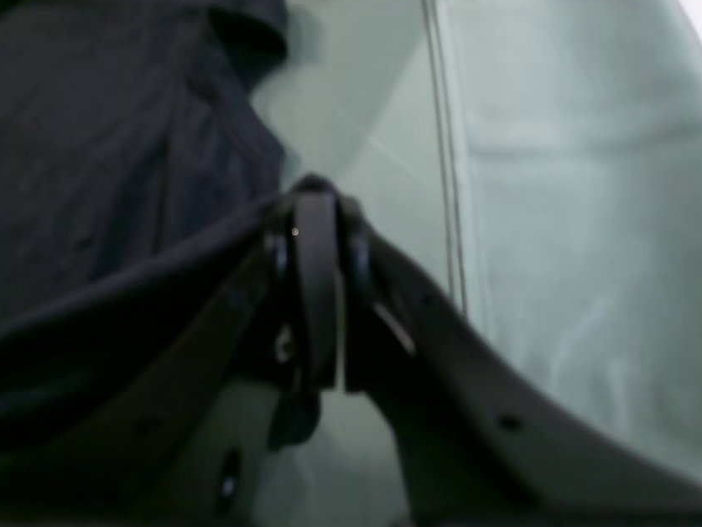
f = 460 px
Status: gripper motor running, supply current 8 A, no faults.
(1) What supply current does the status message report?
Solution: The reported supply current is 8 A.
(2) How far is the spot at 509,303 to the spot at 5,172? Use inches. Format: JSON
Solution: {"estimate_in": 14.7}
(3) Tell me which of the spot at 593,215 and the spot at 5,172 is more distant from the lens. Format: JSON
Solution: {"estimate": "spot at 5,172"}
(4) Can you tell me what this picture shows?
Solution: A dark gripper reaches over a piece of dark navy cloth that lies on a pale green, slightly shiny surface with a seam-like line running along it.
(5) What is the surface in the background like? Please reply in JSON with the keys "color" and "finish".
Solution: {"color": "pale green", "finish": "slightly shiny"}
(6) Distance from the spot at 593,215 to the spot at 678,134? Use inches. Format: JSON
Solution: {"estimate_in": 3.0}
(7) What distance separates the spot at 329,39 from the camera? Use inches. Format: JSON
Solution: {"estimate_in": 13.8}
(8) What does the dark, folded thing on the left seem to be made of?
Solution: Dark fabric
